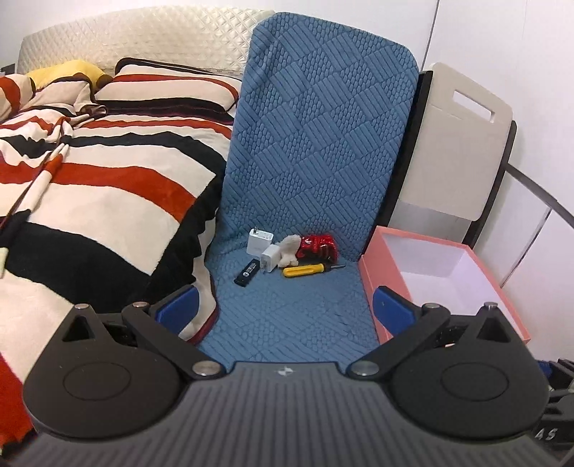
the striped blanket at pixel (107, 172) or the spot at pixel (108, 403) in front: spot at pixel (108, 403)
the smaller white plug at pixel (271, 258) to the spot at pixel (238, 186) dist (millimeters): 173
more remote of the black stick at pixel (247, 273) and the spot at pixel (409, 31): spot at pixel (409, 31)
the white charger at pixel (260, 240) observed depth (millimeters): 587
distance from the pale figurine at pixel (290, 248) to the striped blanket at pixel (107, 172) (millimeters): 406
